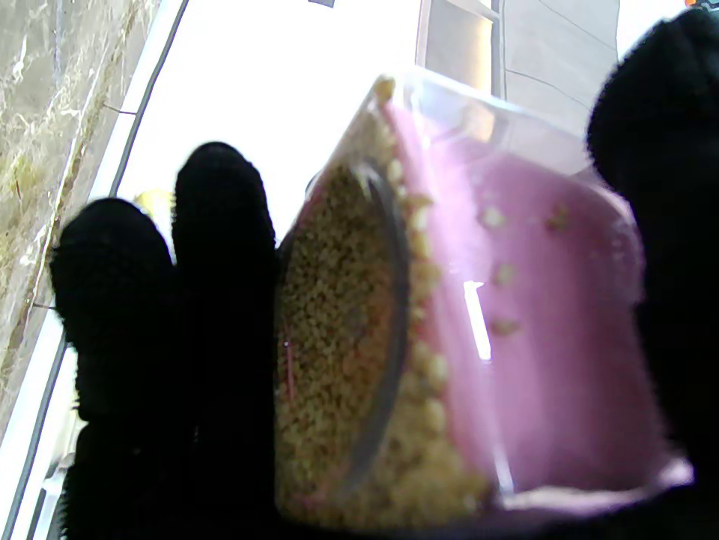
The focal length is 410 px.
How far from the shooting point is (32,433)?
382 mm

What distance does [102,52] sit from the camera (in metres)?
0.410

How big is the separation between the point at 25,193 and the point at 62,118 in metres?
0.080

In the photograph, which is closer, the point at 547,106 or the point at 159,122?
the point at 159,122

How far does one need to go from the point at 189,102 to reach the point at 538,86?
0.525 metres

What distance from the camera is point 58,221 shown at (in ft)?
1.297

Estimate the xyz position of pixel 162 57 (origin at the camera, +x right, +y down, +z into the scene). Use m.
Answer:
(-0.249, -0.269, 0.515)

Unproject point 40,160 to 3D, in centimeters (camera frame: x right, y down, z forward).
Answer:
(-26.4, -9.1, 33.6)

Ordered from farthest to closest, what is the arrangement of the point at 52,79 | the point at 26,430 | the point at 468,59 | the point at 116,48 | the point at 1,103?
the point at 468,59 > the point at 116,48 > the point at 26,430 > the point at 52,79 > the point at 1,103

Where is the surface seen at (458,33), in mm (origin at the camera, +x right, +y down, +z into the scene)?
(154, -366, 629)

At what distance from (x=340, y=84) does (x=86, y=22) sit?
11.47 inches

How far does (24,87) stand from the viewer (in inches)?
11.46

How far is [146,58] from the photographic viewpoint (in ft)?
1.685

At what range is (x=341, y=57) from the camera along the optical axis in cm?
56.4

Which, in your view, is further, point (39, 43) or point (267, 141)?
point (267, 141)

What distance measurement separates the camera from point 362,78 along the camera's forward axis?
56.3 centimetres

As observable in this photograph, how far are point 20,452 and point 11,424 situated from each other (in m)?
0.028

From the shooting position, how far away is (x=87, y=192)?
0.450m

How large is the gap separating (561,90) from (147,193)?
63.9cm

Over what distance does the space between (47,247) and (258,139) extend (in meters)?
0.252

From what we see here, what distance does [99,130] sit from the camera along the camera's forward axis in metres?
0.448

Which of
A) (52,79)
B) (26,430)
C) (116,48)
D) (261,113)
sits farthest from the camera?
(261,113)

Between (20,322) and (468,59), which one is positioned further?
(468,59)
